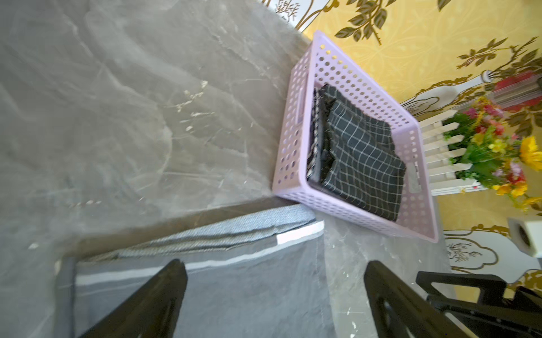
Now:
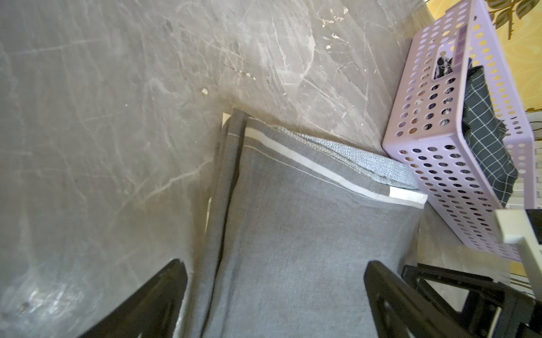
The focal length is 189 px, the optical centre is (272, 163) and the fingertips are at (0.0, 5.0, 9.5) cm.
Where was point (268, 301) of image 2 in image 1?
out of view
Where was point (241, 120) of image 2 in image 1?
[72, 269]
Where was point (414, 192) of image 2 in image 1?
[307, 226]
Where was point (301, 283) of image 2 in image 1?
out of view
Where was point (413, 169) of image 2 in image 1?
[304, 202]
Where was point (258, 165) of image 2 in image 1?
[99, 303]
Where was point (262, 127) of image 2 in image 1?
[95, 268]
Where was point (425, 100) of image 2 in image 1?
[292, 145]
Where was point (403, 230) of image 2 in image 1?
[303, 266]
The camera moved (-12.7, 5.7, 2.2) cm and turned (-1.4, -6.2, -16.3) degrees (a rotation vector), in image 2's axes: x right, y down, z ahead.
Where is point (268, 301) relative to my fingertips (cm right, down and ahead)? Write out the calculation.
Same point in image 1: out of view, so can't triangulate
Estimated depth ≈ 14.2 cm
Right of the camera ≈ -0.3 cm
Down from the camera ≈ 9.7 cm
From the fingertips = (right, down, depth) − fingertips = (-0.3, 9.7, 14.2) − (0.0, 5.0, 9.5) = (-0.3, 4.7, 4.7) cm
Between the fingers? no
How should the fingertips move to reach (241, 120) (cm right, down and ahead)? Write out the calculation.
Same point in image 1: (72, 269)
Lens distortion: small
With the camera's turn undone = (72, 269) rotated by (1.4, 6.2, 16.3) degrees = (95, 202)
Disparity in x = 95 − 241 = -146 px
Pixels from centre = 95 − 272 = -177 px
Depth = (focal length × move right − pixels from centre × move ahead) / disparity = (189 × (-12.7) − (-177) × 2.2) / (-146) = (-2400.3 − (-389.4)) / (-146) = -2010.9 / (-146) = 13.8 cm
Right of the camera ≈ -2.2 cm
Down from the camera ≈ -3.0 cm
From the fingertips = (right, down, depth) − fingertips = (-2.2, -3.0, 13.8) − (0.0, 5.0, 9.5) = (-2.2, -8.0, 4.3) cm
Between the fingers? no
